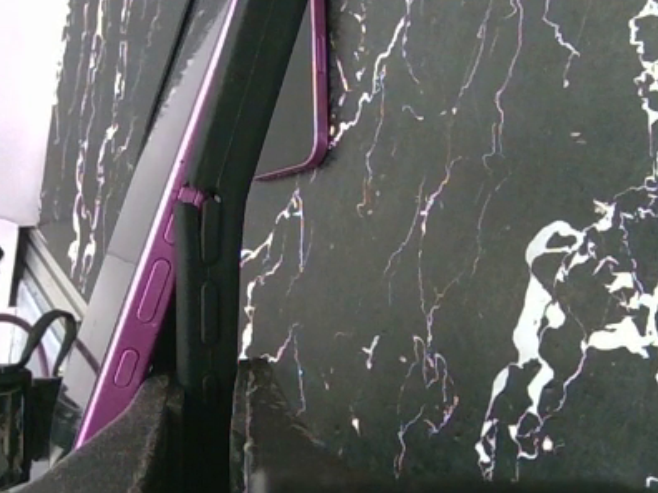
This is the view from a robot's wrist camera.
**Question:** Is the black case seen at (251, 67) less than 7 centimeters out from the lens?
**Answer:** Nope.

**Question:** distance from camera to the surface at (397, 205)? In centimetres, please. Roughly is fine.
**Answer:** 31

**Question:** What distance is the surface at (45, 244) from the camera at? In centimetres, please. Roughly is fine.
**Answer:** 70

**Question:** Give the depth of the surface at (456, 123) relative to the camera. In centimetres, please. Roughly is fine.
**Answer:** 28

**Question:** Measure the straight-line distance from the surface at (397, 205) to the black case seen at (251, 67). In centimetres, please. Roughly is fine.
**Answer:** 19

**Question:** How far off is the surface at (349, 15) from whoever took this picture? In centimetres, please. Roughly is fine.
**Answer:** 34

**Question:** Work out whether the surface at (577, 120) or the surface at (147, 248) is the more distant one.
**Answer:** surface at (577, 120)

